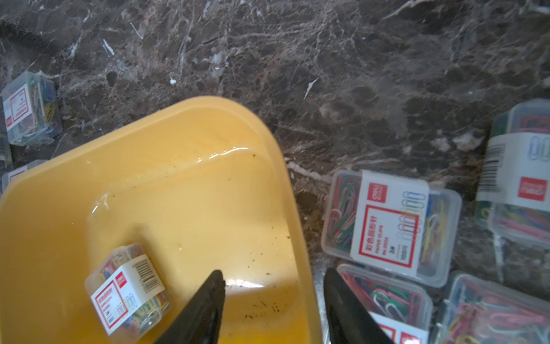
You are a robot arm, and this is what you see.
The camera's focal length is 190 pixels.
**whether the spot at pixel (228, 321) is farther from the viewer than the spot at pixel (416, 174)**
yes

**how far is the spot at pixel (264, 41) from the spot at pixel (328, 156) in real life
Answer in centimetres. A rough figure will do. Just the number.**
11

**What is the depth value of the spot at pixel (496, 87) (centimetres)? A rough figure will do. Just the number.**
12

**Which object, the spot at pixel (119, 207) or the spot at pixel (278, 201), has more distance to the camera?**
spot at pixel (119, 207)

**How far does the camera sit from the spot at pixel (264, 41) (centimetres)? A rough figure will do. Just the number.**
17

**What's the depth to the spot at pixel (328, 156) (centimetres)? A rough figure will do. Just the number.**
15

